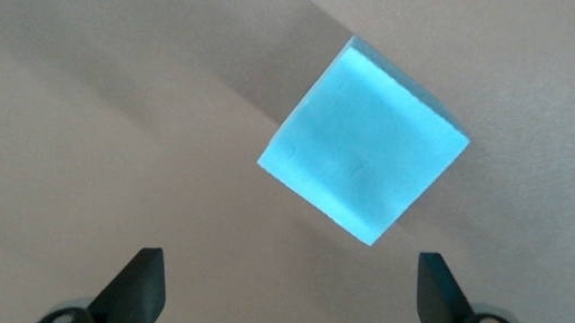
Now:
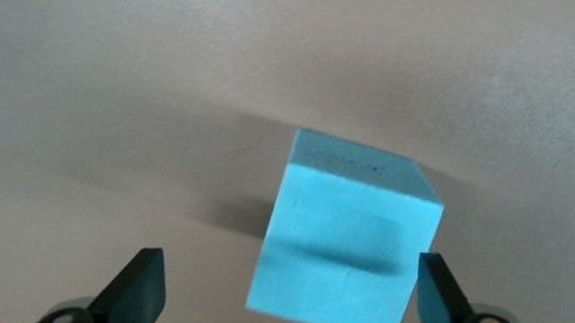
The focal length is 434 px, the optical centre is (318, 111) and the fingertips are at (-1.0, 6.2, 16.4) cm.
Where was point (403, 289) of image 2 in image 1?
[402, 201]
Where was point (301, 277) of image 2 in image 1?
[314, 159]
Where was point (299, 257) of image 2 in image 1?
[319, 140]
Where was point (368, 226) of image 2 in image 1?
[394, 134]
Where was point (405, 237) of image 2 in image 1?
[424, 154]
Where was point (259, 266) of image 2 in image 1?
[278, 134]
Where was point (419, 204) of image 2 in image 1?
[450, 130]
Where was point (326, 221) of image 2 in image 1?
[360, 115]
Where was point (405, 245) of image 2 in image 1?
[421, 161]
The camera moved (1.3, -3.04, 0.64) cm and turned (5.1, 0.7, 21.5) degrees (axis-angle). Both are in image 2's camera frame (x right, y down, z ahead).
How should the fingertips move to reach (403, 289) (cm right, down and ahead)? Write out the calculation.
In image 1: (402, 201)
Lens distortion: small
With the camera's turn undone = (402, 201) rotated by (-5.1, -0.7, -21.5) degrees = (433, 204)
Shift in y = 204 - 289 = -85 px
Pixels from centre = 204 - 111 = 93 px
Depth = (focal length * move down - pixels from centre * move ahead) / shift = (434 * (-3.04) - 93 * 0.64) / (-85) = (-1319.36 - 59.52) / (-85) = -1378.88 / (-85) = 16.2 cm
Right of the camera = (x - centre x) * depth / focal length = (403 - 318) * 16.2 / 434 = 3.2 cm
Down from the camera = (y - centre y) * depth / focal length = (289 - 111) * 16.2 / 434 = 6.6 cm
From the fingertips = (right, down, depth) - fingertips = (3.2, 6.6, 16.2) - (-1.0, 6.2, 16.4) = (4.2, 0.4, -0.2) cm
Between the fingers? maybe
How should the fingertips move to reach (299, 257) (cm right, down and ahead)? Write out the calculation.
In image 1: (319, 140)
Lens distortion: small
With the camera's turn undone = (319, 140) rotated by (-5.1, -0.7, -21.5) degrees = (332, 177)
Shift in y = 177 - 257 = -80 px
Pixels from centre = 177 - 111 = 66 px
Depth = (focal length * move down - pixels from centre * move ahead) / shift = (434 * (-3.04) - 66 * 0.64) / (-80) = (-1319.36 - 42.24) / (-80) = -1361.6 / (-80) = 17.0 cm
Right of the camera = (x - centre x) * depth / focal length = (299 - 318) * 17.0 / 434 = -0.7 cm
Down from the camera = (y - centre y) * depth / focal length = (257 - 111) * 17.0 / 434 = 5.7 cm
From the fingertips = (right, down, depth) - fingertips = (-0.7, 5.7, 17.0) - (-1.0, 6.2, 16.4) = (0.3, -0.5, 0.6) cm
Between the fingers? maybe
